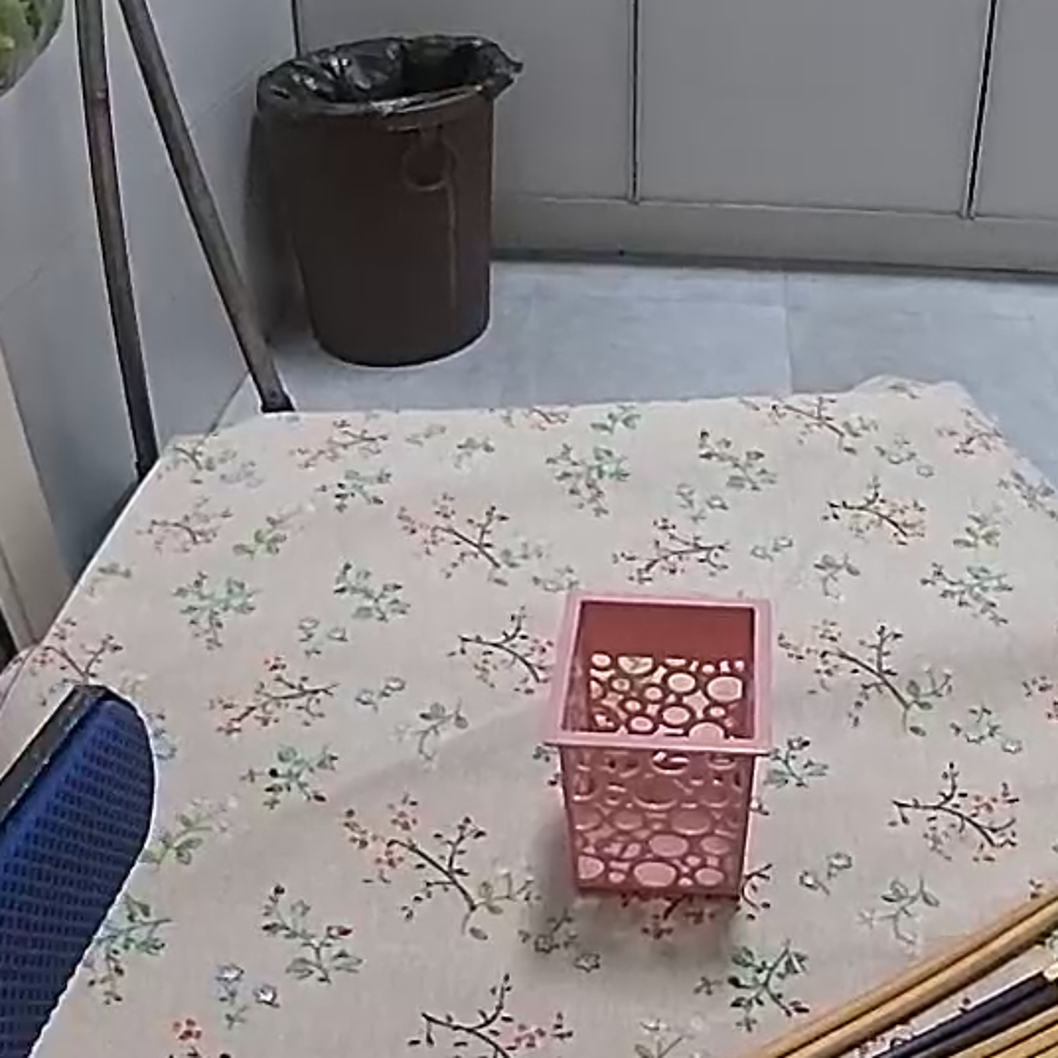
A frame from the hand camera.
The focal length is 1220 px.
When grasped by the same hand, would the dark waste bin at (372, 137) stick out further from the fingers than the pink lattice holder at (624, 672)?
yes
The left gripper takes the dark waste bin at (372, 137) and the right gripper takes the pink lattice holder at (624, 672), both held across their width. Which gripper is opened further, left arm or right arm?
left arm
